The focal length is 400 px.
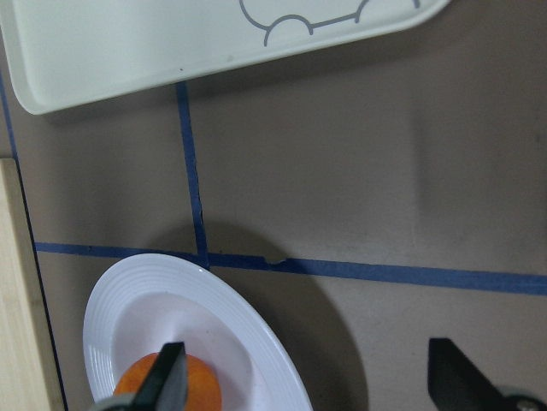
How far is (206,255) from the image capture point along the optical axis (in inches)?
11.39

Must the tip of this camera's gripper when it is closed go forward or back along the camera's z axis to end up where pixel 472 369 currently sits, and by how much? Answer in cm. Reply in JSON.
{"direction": "back", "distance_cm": 3.9}

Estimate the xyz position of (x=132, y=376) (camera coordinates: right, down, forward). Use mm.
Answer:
(-102, 121, 274)

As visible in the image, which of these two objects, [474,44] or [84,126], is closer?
[474,44]

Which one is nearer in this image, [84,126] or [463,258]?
[463,258]

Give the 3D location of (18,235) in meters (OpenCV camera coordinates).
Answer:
(-0.273, 0.034, 0.412)

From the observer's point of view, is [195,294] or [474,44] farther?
[195,294]

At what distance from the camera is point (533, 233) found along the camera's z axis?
0.182 metres

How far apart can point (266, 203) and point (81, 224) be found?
0.207 m

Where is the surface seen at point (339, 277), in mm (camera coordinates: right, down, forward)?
(37, 45, 237)

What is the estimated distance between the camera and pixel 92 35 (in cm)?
30.5

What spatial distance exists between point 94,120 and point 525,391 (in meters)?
0.345

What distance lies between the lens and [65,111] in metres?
0.345

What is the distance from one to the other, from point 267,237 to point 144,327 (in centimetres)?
13.9

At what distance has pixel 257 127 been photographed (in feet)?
0.812

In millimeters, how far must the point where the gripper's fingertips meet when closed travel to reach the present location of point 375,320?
84

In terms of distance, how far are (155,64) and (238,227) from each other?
128 millimetres

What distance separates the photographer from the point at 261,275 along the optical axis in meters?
0.266

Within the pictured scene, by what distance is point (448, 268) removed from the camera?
204mm

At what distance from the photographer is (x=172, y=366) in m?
0.127

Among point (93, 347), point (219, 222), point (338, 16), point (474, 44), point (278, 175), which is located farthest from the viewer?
point (93, 347)

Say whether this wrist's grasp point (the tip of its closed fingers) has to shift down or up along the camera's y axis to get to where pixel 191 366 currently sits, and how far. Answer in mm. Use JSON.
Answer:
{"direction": "down", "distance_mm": 56}

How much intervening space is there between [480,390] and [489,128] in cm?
12.1

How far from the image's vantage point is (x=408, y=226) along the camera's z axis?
21.1 cm

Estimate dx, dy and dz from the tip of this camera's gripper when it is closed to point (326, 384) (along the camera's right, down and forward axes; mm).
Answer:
(20, 57, 95)

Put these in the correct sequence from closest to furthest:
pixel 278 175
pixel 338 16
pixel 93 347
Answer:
pixel 338 16, pixel 278 175, pixel 93 347

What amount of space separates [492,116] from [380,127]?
5.2cm
